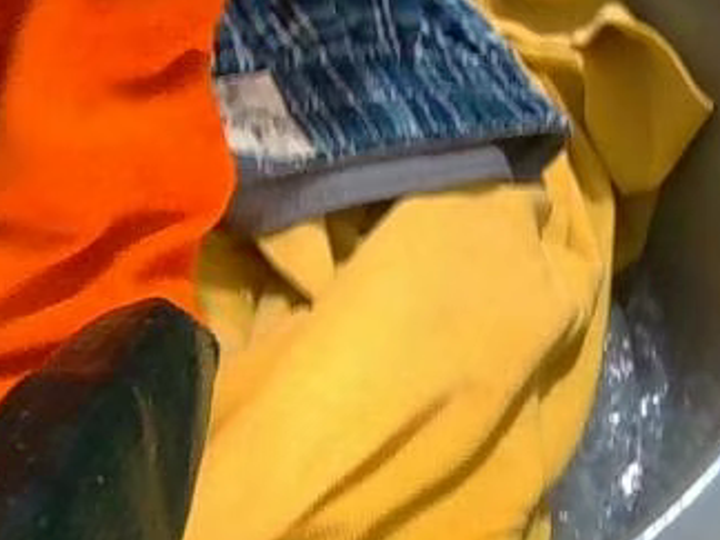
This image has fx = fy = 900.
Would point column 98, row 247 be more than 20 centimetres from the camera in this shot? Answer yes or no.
no

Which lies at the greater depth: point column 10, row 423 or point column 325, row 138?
point column 325, row 138

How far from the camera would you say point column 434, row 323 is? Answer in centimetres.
21.0 centimetres

